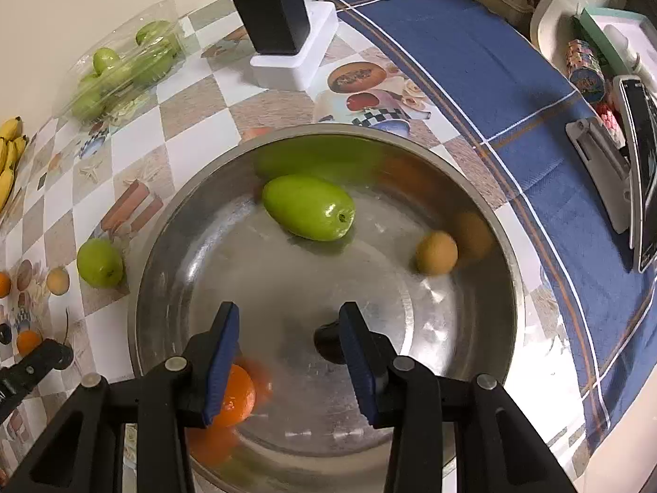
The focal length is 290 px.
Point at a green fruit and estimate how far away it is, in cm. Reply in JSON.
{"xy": [310, 206], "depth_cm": 15.8}
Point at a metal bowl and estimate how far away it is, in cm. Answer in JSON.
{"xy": [307, 455], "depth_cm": 14.4}
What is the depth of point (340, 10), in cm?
25.4
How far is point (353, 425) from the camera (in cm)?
14.5
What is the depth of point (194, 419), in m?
0.062
